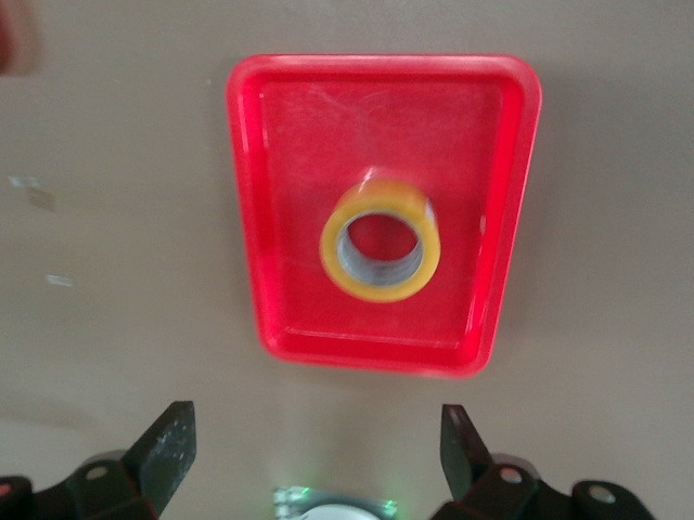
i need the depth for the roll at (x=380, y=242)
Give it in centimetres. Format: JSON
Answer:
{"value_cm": 44.9}
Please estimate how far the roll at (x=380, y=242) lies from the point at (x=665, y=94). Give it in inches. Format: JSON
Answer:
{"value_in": 11.0}
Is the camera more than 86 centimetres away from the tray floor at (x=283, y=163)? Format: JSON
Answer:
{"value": false}
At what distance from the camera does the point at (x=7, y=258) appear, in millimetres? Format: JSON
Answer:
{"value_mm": 533}
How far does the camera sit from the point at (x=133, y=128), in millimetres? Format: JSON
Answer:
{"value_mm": 427}
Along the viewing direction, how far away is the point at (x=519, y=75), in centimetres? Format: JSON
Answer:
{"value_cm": 33.2}
